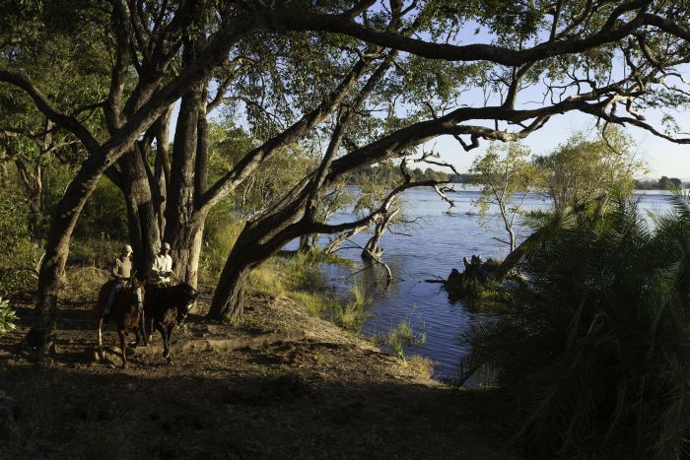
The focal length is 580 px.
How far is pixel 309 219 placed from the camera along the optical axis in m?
11.1

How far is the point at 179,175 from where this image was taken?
12.3 m

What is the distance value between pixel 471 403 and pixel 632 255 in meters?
2.95

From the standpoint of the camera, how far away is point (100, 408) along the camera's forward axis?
7328 millimetres

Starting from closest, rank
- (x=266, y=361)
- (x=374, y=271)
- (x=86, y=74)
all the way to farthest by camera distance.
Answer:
(x=266, y=361) < (x=86, y=74) < (x=374, y=271)

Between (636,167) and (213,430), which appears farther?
(636,167)

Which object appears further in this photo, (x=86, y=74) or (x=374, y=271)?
(x=374, y=271)

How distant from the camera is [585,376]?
6.85 m

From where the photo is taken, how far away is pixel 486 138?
11758 mm

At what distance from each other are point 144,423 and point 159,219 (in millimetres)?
6314

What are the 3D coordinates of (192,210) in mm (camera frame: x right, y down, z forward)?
(-3277, -424, 12414)

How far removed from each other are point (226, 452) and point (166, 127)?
8.80 meters

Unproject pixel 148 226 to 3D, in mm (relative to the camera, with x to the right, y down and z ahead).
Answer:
(-4027, -81, 11812)

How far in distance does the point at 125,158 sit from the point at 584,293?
8593mm

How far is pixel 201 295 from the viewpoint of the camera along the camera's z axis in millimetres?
15719

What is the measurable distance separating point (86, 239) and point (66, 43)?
9941 mm

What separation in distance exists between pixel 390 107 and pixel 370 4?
12.8ft

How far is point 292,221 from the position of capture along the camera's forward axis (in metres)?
12.1

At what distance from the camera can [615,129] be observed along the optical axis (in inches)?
1165

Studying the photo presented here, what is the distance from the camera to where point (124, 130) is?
8523mm

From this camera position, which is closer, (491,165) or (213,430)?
(213,430)

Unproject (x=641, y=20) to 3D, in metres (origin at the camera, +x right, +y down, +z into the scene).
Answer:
(3.93, -2.78, 7.64)

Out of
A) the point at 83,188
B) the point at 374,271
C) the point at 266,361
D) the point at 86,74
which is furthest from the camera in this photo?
the point at 374,271
